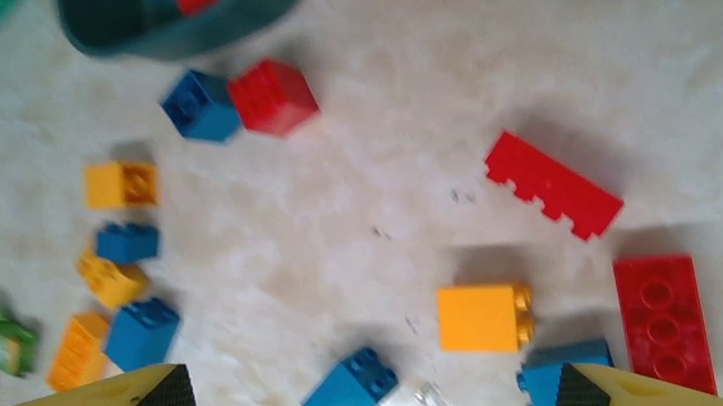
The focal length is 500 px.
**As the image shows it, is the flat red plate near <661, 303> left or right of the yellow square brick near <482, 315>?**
right

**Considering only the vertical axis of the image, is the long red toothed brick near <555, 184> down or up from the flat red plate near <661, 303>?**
up

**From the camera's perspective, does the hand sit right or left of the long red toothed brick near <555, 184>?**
left

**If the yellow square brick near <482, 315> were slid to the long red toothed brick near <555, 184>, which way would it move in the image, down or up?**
up

